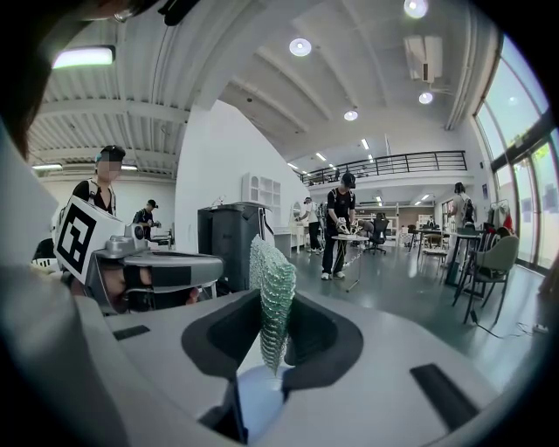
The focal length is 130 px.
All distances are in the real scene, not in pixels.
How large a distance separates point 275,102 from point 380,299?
660.8 cm

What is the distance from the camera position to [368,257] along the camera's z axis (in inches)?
111.57

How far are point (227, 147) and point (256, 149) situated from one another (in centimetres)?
76.8

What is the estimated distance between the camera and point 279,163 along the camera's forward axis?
3.363 meters

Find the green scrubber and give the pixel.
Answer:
(272, 267)

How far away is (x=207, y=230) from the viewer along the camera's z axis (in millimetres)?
1586

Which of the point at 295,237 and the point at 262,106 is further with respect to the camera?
the point at 262,106

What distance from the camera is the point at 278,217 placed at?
3.078m

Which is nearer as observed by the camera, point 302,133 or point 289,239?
point 289,239

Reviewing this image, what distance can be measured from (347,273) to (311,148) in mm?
5728

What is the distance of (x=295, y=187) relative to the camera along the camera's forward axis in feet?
12.722

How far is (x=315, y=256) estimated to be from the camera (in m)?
3.093

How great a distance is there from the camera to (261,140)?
2936 millimetres

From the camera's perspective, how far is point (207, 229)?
1588 millimetres

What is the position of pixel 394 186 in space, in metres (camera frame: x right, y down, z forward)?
(4.332, -1.418, 3.807)

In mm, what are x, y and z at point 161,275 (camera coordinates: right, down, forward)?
(-98, 43, 85)

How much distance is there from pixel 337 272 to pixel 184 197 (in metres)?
2.283

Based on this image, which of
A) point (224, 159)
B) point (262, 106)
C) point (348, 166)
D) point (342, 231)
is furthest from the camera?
point (348, 166)
